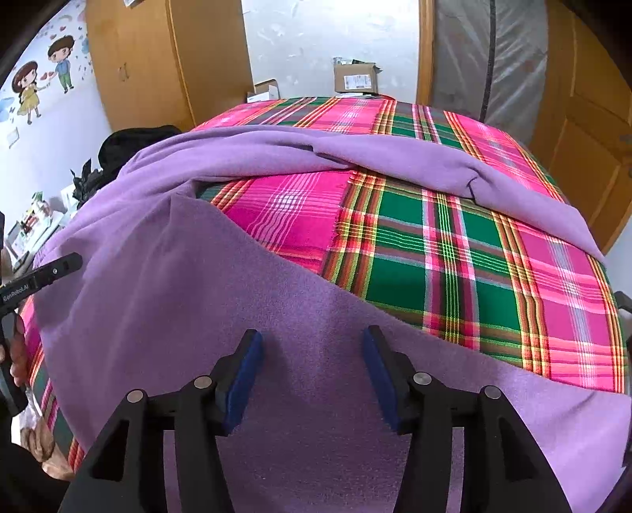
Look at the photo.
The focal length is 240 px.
how far between the surface at (246, 305) and the plaid bedspread at pixel (454, 253)
~15.0 cm
Need the camera-distance difference: the surface at (257, 97) minus the surface at (446, 274).
~95.7 cm
If I'm looking through this camera, how far away is the plaid bedspread at pixel (454, 253)?
~16.2 cm
Which one's nearer, the surface at (246, 305) or the surface at (426, 390)?
the surface at (426, 390)
Tell me the distance from the viewpoint to the surface at (121, 181).
~27.8 cm
What is the depth value of the surface at (235, 212)?
~20.6 cm
I'd like the distance from the camera to the surface at (245, 455).
~8.5 cm
Roughly how far is the surface at (121, 181) from the surface at (235, 212) in the actual scene?
~26.5 cm
